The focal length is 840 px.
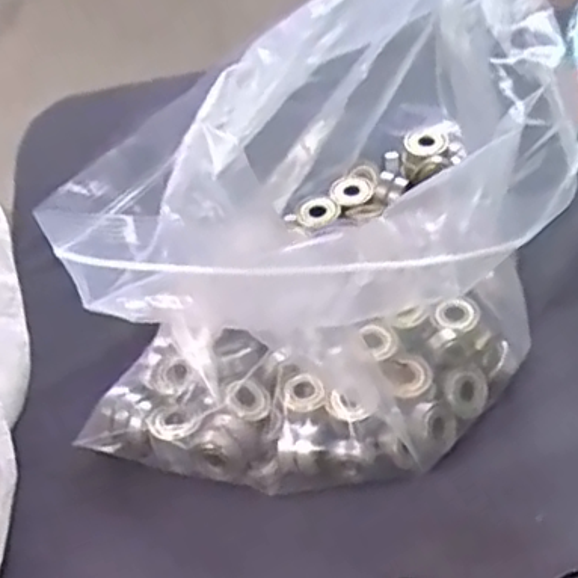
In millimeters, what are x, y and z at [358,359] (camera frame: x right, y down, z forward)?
(28, 28, 333)

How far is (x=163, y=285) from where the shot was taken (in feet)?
0.936

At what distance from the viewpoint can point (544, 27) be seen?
287 millimetres

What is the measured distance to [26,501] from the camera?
1.110ft

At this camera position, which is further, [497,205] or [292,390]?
[292,390]

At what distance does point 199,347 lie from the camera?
34.4cm

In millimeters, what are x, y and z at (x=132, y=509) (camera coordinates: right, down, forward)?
(-60, 85, 327)

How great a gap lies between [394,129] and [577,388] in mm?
156

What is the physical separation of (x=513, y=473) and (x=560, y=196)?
107 millimetres

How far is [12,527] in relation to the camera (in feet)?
1.093

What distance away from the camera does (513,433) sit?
1.067ft

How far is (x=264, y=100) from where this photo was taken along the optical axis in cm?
27.9

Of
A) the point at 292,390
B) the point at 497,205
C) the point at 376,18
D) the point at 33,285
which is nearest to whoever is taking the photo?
the point at 497,205

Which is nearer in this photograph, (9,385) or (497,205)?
(497,205)

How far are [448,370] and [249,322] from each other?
87 millimetres

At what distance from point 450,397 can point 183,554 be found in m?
0.119

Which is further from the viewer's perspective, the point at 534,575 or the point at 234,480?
the point at 234,480

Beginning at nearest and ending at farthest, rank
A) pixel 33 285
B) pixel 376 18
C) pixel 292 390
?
pixel 376 18 → pixel 292 390 → pixel 33 285

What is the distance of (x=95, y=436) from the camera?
340 mm

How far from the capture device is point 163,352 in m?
0.351

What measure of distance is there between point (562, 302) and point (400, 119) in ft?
0.384

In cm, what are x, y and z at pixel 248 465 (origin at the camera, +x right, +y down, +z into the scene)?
(-1.5, 6.7, 31.9)

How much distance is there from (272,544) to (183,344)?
0.294ft
